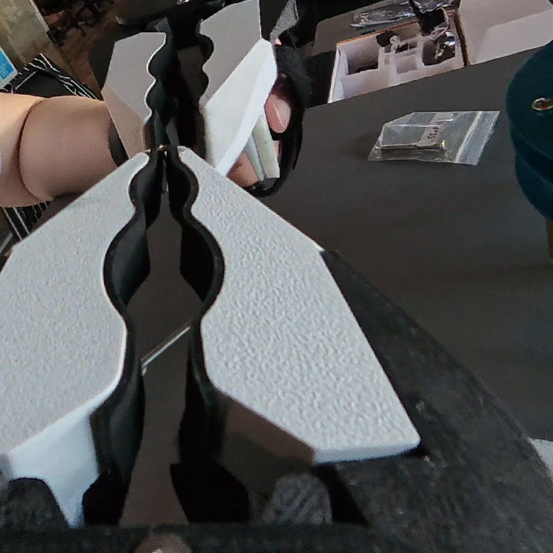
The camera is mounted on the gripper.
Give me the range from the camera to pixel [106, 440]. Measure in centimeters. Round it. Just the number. 7
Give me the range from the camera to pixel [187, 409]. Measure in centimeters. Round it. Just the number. 25
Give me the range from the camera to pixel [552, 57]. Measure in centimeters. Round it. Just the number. 21
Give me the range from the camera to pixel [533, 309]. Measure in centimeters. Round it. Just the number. 23
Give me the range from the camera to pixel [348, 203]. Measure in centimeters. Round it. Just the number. 31
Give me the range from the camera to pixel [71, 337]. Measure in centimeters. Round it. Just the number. 8
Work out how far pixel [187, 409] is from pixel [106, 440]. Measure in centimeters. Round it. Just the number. 18
